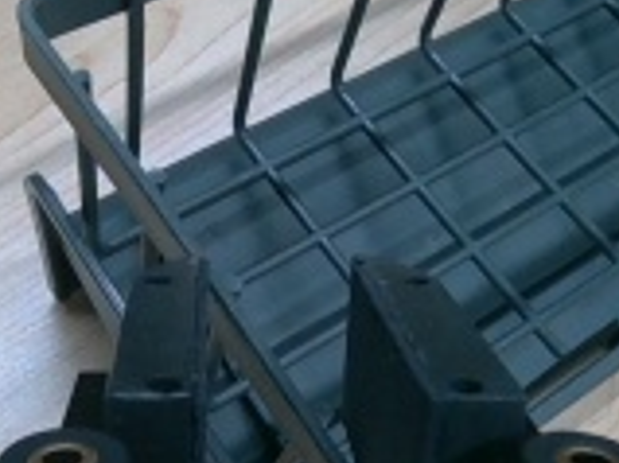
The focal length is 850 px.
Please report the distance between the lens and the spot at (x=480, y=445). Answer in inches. It's about 3.0 in away.
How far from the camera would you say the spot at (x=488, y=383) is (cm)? Estimated at 7.8 cm.
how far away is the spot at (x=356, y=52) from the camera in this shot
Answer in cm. The spot at (x=356, y=52) sits about 26.7 cm away.
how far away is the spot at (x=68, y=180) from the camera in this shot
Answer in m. That's 0.226 m.
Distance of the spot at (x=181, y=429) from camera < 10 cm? Yes.
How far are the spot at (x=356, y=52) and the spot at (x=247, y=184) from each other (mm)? Around 86 mm, point to point.
